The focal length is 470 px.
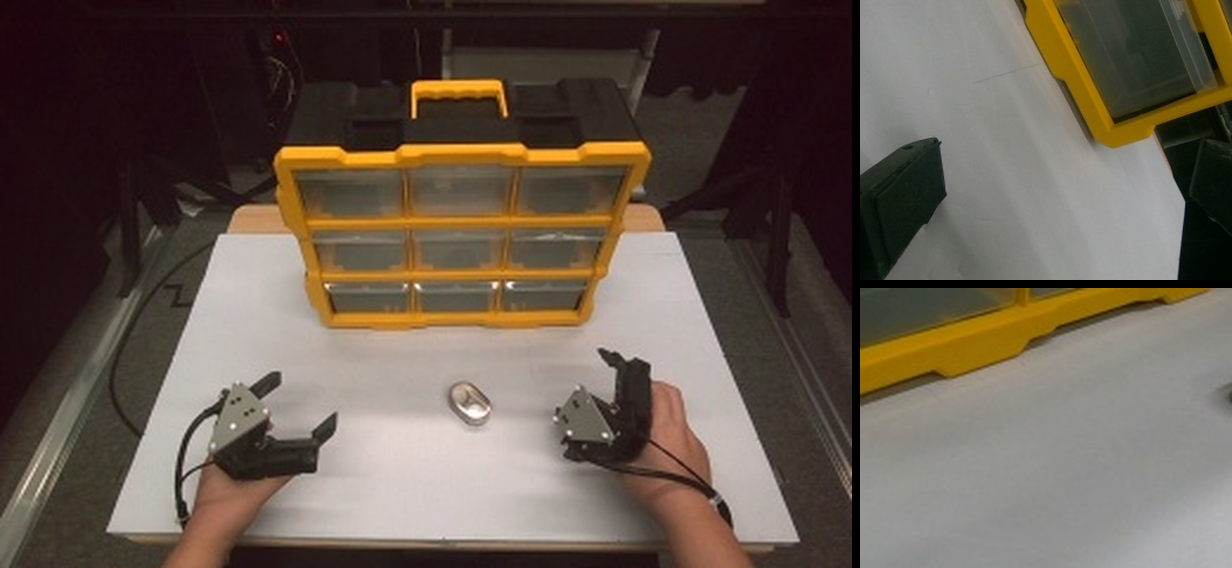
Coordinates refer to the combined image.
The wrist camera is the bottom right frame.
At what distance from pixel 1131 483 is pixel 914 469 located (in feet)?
0.31

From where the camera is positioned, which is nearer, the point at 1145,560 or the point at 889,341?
the point at 1145,560

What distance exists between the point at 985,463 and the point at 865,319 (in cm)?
9.2

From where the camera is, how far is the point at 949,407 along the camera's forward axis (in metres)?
0.24

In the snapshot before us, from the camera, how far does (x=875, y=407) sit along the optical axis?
23.3 cm

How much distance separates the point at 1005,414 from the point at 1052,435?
28 mm

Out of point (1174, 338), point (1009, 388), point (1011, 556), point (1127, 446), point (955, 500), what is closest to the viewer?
point (1011, 556)

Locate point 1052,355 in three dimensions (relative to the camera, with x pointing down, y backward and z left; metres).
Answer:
(-0.044, -0.291, -0.003)

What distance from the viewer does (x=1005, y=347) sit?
0.28 meters

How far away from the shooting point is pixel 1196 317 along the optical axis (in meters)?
0.35

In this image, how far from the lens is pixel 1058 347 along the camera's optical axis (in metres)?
0.30

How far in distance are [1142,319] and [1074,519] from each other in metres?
0.20

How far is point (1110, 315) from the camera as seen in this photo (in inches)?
13.57

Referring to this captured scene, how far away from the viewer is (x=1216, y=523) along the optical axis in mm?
188

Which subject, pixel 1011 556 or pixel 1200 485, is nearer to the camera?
pixel 1011 556

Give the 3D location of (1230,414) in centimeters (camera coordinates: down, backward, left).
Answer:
(-0.7, -25.2, -9.5)

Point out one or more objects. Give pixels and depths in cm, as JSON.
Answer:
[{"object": "organizer", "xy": [981, 341], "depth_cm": 26.0}]

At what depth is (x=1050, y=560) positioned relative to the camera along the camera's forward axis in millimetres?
166
